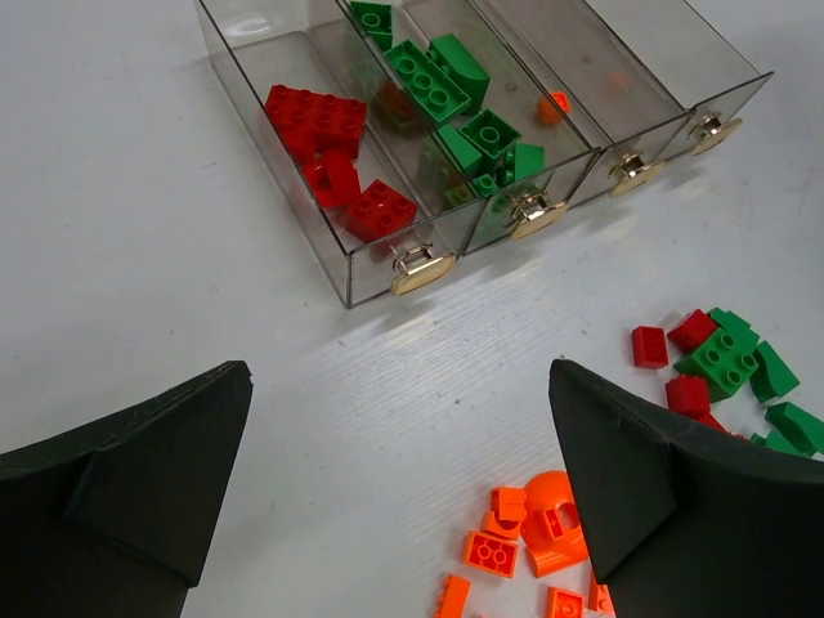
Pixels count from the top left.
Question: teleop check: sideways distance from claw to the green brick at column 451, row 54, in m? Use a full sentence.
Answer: Seen from the wrist camera, the green brick at column 451, row 54 is offset from the fingertips by 0.031 metres to the right.

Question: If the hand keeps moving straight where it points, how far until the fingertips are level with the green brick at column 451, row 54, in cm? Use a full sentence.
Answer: The forward offset of the green brick at column 451, row 54 from the gripper's fingertips along the gripper's pointing direction is 27.2 centimetres.

